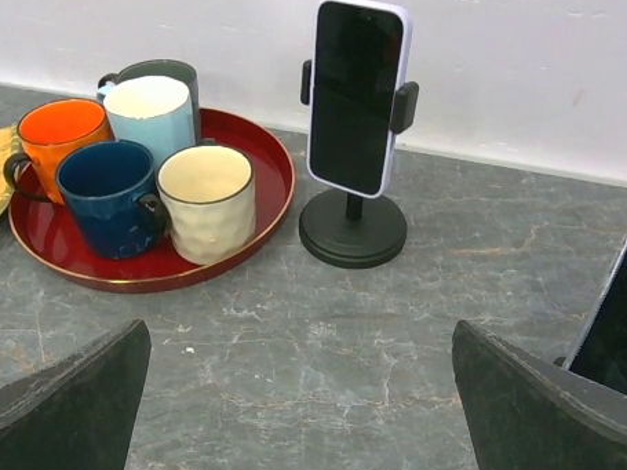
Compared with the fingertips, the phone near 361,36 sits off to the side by 4.4 cm to the right.
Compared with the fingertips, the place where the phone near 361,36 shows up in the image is higher.
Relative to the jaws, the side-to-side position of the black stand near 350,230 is 4.9 cm to the right.
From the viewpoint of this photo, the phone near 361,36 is 38.4 cm away.
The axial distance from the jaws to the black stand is 29.5 cm.
